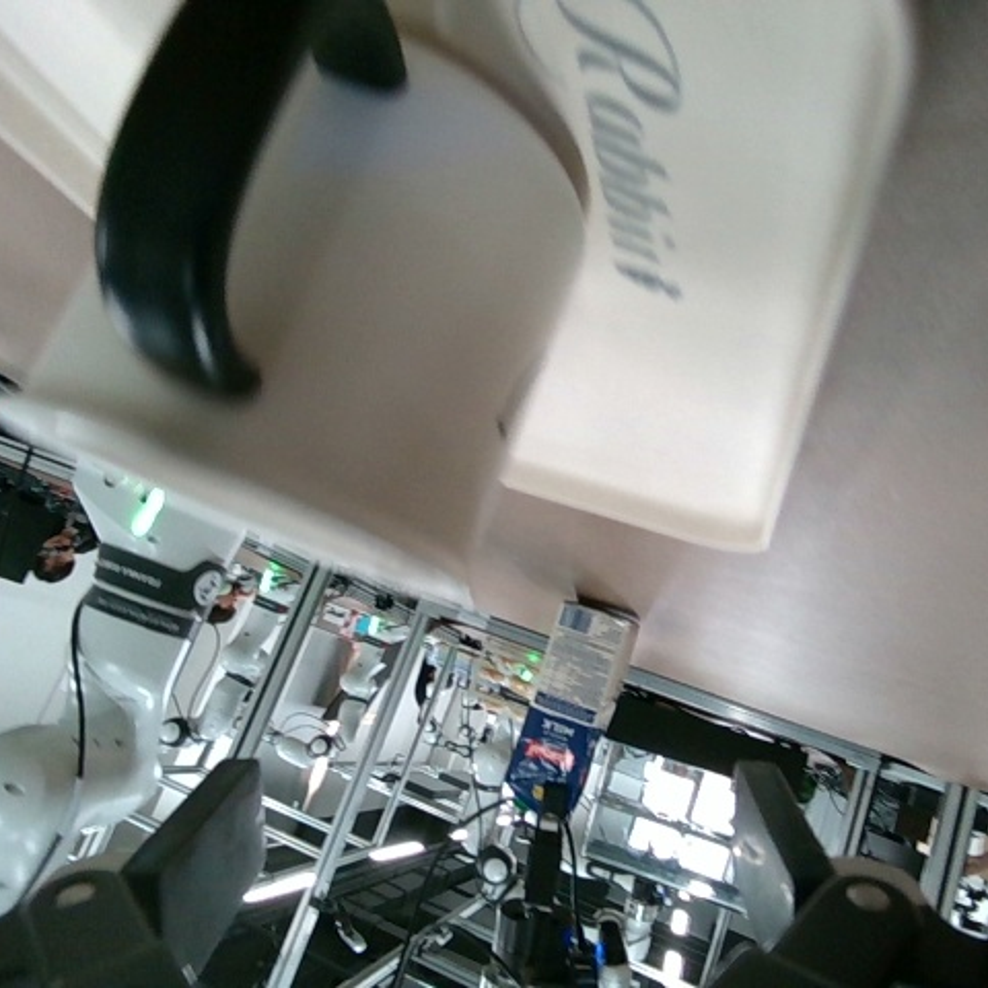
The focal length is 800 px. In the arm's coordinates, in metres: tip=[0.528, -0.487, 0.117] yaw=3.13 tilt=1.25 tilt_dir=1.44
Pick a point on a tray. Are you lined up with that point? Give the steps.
Tray: pixel (748, 309)
Going straight down, the gripper lands at: (669, 290)
Offset right in the picture ≈ 0.019 m
Offset up in the picture ≈ 0.003 m
Picture right, in the arm's axes = (cos(yaw), sin(yaw)) = (cos(3.13), sin(3.13)) = (-1.000, 0.012)
Picture up, in the arm's axes = (-sin(yaw), cos(yaw)) = (-0.012, -1.000)
Move = offset right × picture right + offset up × picture up = 0.019 × (-1.000, 0.012) + 0.003 × (-0.012, -1.000) = (-0.019, -0.003) m
Goal = tip + move = (0.528, -0.487) + (-0.019, -0.003) = (0.509, -0.490) m
Distance to move = √((-0.019)² + (-0.003)²) = 0.019 m
Lined up (within 0.02 m)? 0.019 < 0.02, so yes
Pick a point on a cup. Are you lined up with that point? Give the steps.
Cup: pixel (359, 309)
Going straight down, the gripper lands at: (669, 290)
Offset right in the picture ≈ -0.045 m
Offset up in the picture ≈ 0.058 m (as if seen from straight overhead; perspective puts the point's pixel below the landing spot)
Picture right, in the arm's axes = (cos(yaw), sin(yaw)) = (cos(3.13), sin(3.13)) = (-1.000, 0.012)
Picture up, in the arm's axes = (-sin(yaw), cos(yaw)) = (-0.012, -1.000)
Move = offset right × picture right + offset up × picture up = -0.045 × (-1.000, 0.012) + 0.058 × (-0.012, -1.000) = (0.044, -0.059) m
Goal = tip + move = (0.528, -0.487) + (0.044, -0.059) = (0.572, -0.546) m
Distance to move = √(0.044² + (-0.059)²) = 0.074 m
Lined up (within 0.02 m)? 0.074 ≥ 0.02, so no
